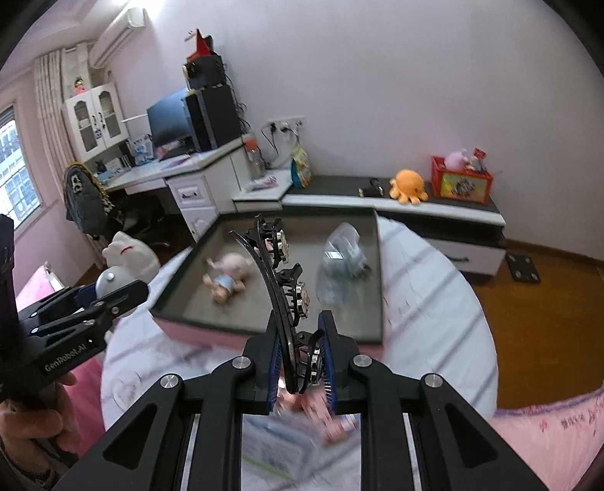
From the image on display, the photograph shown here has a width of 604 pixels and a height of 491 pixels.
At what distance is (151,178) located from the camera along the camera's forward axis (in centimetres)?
119.4

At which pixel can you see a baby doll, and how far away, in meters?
(227, 275), 0.323 meters

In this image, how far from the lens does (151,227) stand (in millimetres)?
1653

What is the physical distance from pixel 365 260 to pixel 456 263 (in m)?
1.02

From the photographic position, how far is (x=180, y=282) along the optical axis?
0.31 m

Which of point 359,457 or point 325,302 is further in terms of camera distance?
point 325,302

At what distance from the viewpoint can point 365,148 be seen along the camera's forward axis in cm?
126.2

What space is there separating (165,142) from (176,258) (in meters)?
1.54

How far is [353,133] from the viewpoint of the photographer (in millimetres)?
1229

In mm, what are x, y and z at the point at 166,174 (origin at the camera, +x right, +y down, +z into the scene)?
(-755, -407, 1135)

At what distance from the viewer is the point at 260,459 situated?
13.2 cm

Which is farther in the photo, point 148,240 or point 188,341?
point 148,240

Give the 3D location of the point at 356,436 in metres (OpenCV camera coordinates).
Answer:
(0.050, 0.172, 0.159)

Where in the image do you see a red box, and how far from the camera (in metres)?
[461, 181], 0.963 metres

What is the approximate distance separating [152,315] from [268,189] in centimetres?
112.7

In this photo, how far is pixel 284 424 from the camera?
15.2 cm

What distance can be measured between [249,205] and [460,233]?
1125 millimetres

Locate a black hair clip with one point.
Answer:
(273, 264)

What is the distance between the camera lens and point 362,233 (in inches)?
15.09

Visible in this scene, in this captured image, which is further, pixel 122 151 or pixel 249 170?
pixel 122 151
